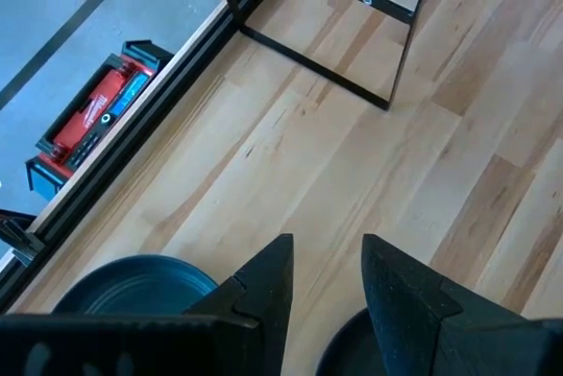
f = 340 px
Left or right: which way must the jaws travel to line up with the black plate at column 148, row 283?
Left
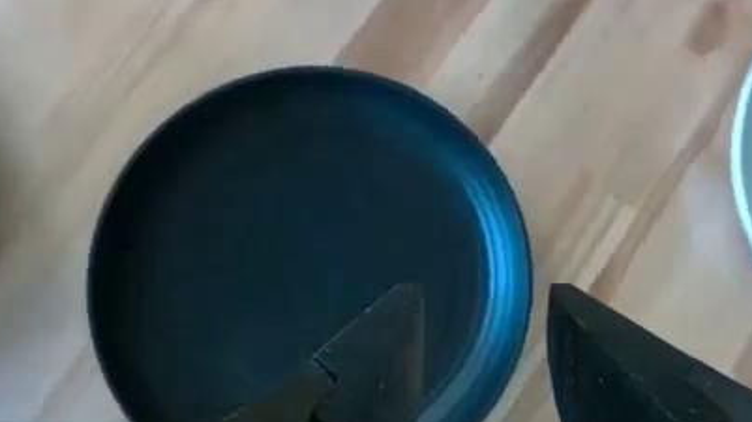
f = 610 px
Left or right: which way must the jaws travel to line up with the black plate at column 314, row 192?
Left
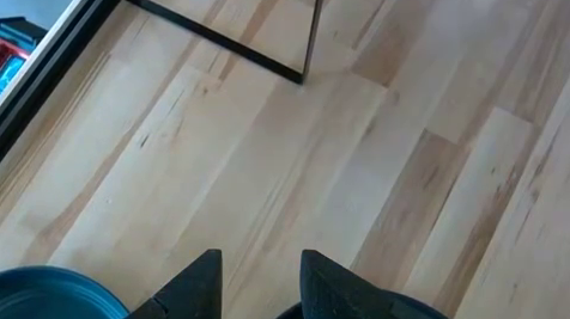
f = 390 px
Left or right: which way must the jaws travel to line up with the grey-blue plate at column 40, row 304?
Left
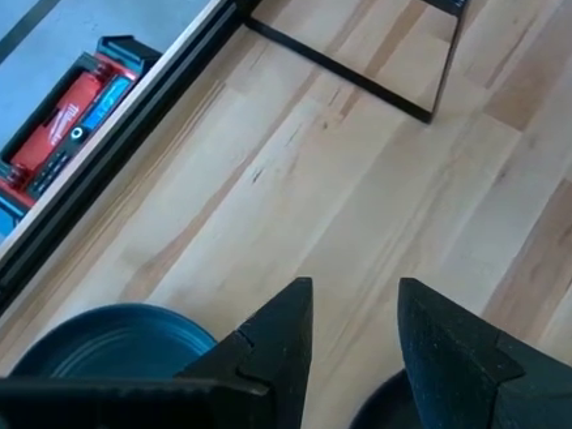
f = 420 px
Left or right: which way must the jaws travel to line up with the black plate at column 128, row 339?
Left
